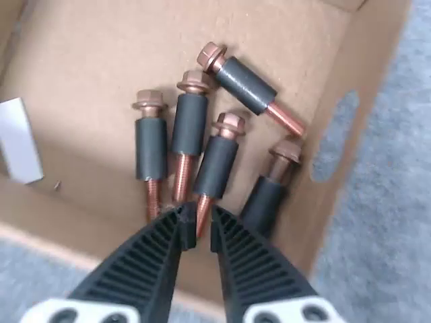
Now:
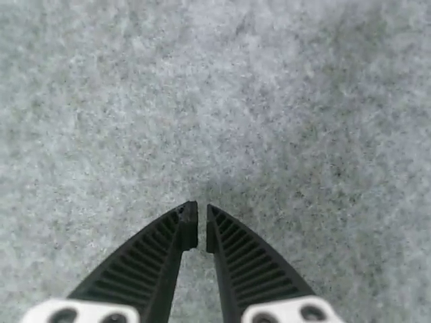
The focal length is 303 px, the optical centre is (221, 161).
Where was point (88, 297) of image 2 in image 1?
on the gripper
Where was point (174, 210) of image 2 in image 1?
on the gripper
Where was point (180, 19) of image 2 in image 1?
out of view
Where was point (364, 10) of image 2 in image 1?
out of view
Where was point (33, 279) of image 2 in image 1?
out of view
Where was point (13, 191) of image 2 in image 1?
out of view
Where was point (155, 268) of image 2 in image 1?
on the gripper
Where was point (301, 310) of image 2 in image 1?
on the gripper
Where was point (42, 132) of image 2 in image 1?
out of view
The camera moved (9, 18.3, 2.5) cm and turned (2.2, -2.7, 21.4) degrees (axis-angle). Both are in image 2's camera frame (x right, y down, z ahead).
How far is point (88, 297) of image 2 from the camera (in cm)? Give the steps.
In image 1: it moves with the camera, so can't triangulate
Depth by eye ≈ 7.7 cm
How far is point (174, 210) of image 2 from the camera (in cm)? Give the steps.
In image 1: it moves with the camera, so can't triangulate
Depth by eye ≈ 11.9 cm
